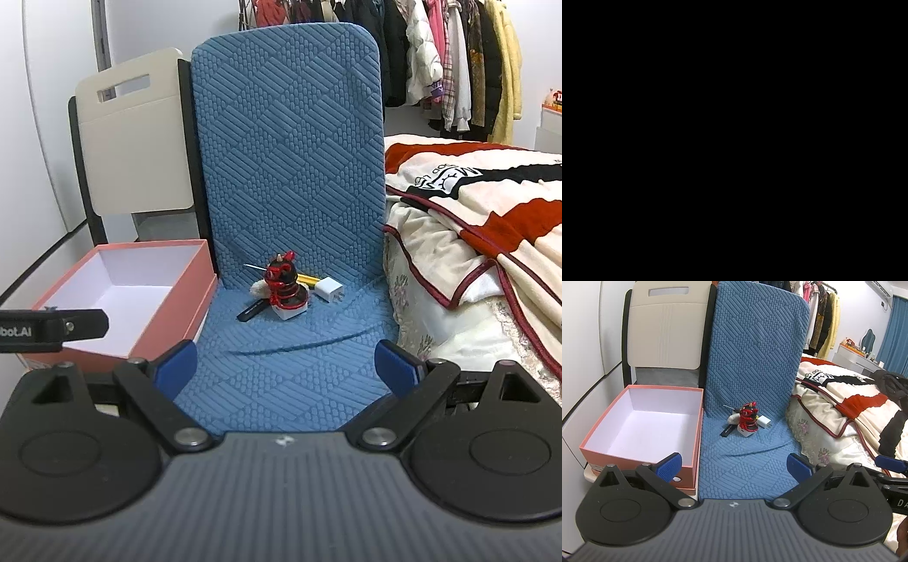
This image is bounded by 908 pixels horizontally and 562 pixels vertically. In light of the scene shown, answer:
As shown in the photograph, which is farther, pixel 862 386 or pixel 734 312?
pixel 862 386

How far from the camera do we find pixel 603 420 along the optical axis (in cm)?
38.1

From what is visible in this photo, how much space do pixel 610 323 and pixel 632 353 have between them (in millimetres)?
234

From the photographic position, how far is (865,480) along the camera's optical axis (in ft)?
0.217

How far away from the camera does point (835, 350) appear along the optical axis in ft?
6.648

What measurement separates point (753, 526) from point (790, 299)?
0.691 m

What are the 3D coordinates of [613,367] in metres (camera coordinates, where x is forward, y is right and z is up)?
(0.620, -0.608, 0.247)

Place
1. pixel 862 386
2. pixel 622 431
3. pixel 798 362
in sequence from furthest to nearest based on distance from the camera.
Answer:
pixel 862 386
pixel 798 362
pixel 622 431

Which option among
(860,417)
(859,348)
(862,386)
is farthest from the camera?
(859,348)

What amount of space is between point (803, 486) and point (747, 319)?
582mm

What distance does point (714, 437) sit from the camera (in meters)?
0.584

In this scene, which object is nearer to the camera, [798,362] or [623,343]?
[623,343]

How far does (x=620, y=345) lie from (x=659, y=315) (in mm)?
366

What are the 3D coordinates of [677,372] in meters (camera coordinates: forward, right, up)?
(0.604, -0.226, 0.175)

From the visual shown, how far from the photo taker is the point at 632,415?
590 mm

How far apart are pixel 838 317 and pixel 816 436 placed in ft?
5.532

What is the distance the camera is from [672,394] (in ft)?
1.967

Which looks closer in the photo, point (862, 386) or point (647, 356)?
point (647, 356)

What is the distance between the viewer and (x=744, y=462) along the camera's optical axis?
507 millimetres

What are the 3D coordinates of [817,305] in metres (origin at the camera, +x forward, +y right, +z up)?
(1.242, 0.872, 1.175)

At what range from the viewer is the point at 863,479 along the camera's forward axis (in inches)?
2.66

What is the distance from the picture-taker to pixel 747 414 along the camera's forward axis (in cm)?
56.5

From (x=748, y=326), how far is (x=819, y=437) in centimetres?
47.2
